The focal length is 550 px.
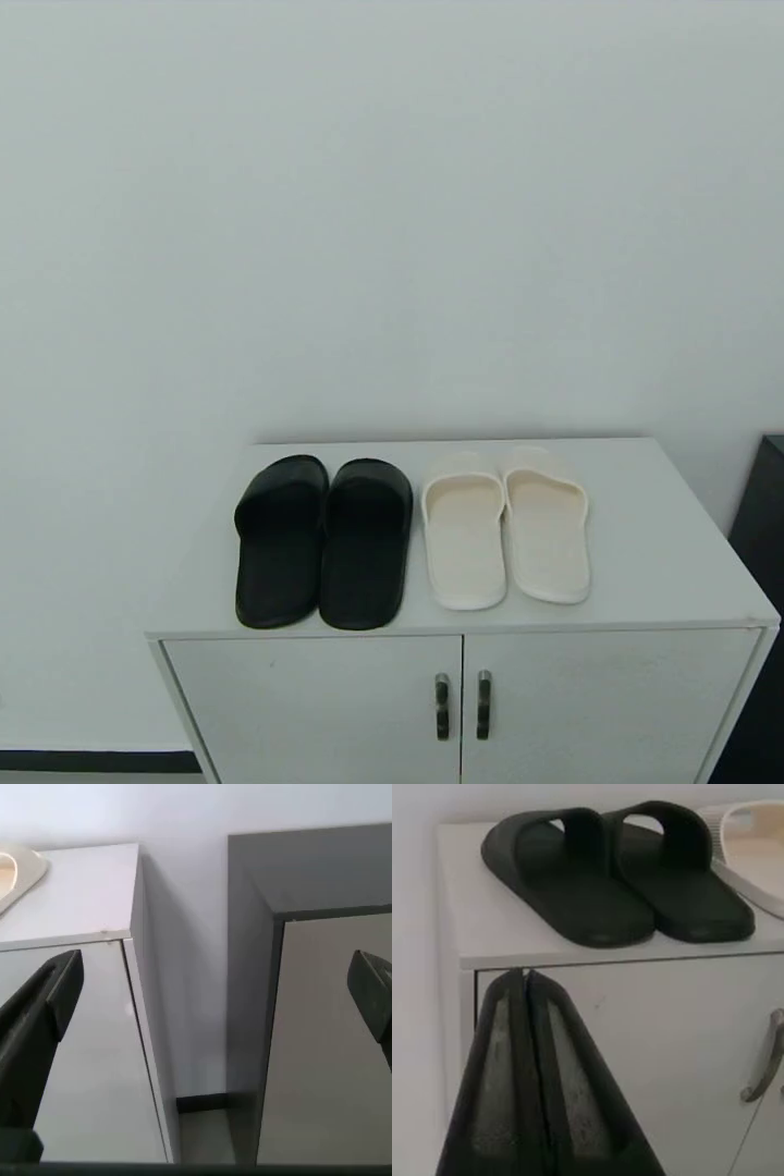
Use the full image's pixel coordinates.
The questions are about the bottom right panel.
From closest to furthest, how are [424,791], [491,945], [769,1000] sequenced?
[491,945] < [769,1000] < [424,791]

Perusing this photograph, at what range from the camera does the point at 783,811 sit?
1.318ft

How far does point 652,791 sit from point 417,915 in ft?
0.755

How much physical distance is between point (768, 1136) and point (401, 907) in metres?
0.346

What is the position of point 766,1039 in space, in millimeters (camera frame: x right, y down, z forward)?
(104, 36, 352)

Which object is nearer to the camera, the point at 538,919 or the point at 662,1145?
the point at 538,919

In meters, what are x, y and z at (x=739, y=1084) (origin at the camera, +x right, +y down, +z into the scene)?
(0.094, 0.067, 0.370)

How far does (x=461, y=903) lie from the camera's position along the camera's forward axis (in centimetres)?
29.6

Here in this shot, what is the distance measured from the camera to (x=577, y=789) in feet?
1.556

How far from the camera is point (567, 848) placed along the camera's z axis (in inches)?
13.63

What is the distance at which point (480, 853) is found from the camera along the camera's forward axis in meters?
0.370

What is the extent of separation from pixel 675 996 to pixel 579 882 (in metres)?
0.082

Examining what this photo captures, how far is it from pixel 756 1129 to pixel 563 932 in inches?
8.75

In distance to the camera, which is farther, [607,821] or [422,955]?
[422,955]

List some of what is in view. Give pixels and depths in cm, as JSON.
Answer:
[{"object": "black slippers", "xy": [620, 872], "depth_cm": 33.0}, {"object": "cabinet", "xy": [667, 1098], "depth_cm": 35.6}]

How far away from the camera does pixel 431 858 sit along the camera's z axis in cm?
45.8

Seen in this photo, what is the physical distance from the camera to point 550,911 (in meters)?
0.280

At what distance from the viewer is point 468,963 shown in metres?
0.256
